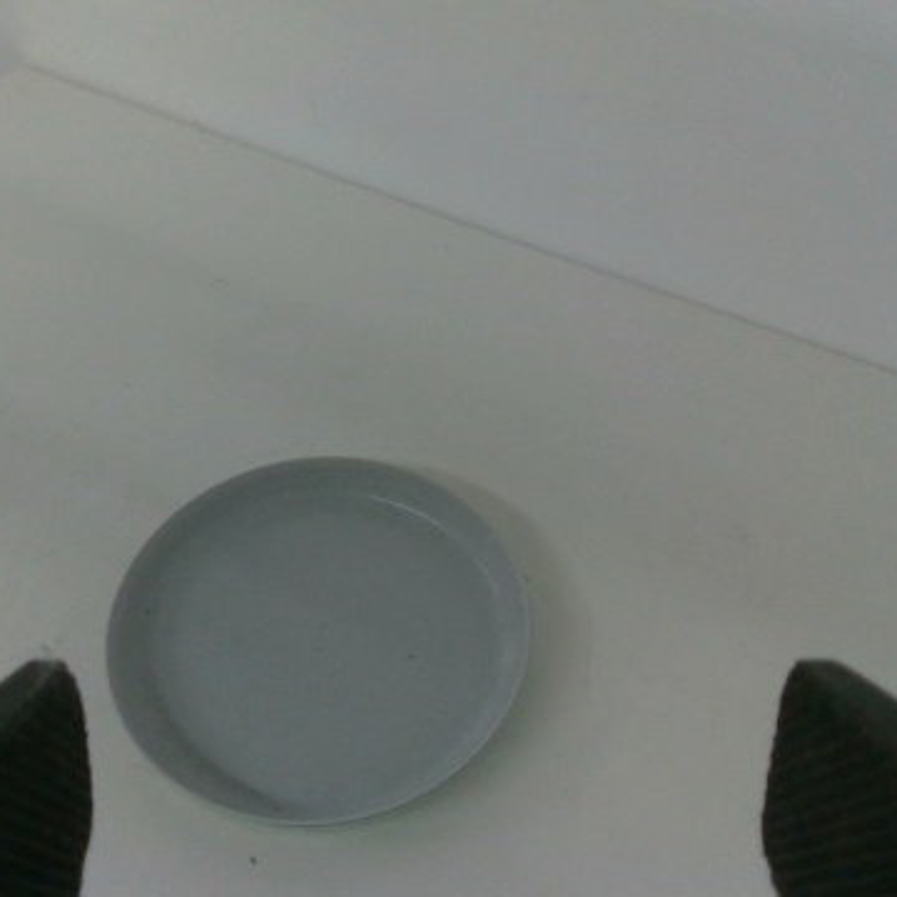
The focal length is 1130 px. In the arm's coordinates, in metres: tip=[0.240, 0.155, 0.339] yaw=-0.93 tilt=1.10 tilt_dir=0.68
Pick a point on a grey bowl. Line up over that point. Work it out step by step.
Grey bowl: pixel (317, 634)
Spot straight below the gripper: below the picture
Offset right in the picture ≈ -0.055 m
Offset up in the picture ≈ 0.229 m
Picture right, in the arm's axes = (cos(yaw), sin(yaw)) = (cos(-0.93), sin(-0.93)) = (0.598, -0.802)
Picture up, in the arm's axes = (-sin(yaw), cos(yaw)) = (0.802, 0.598)
Move = offset right × picture right + offset up × picture up = -0.055 × (0.598, -0.802) + 0.229 × (0.802, 0.598) = (0.151, 0.181) m
New position = tip + move = (0.240, 0.155) + (0.151, 0.181) = (0.391, 0.336) m
Distance to move = √(0.151² + 0.181²) = 0.236 m
Lined up before moving (within 0.02 m)? 0.236 ≥ 0.02, so no
